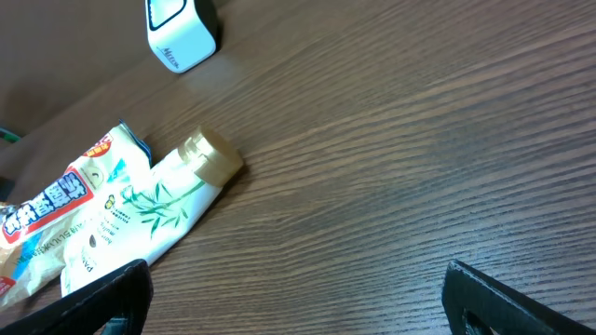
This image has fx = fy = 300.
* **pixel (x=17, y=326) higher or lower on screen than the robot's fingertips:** lower
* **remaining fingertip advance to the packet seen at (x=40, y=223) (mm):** 172
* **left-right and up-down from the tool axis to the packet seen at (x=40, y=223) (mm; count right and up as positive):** -254, -104
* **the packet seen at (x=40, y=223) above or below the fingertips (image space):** above
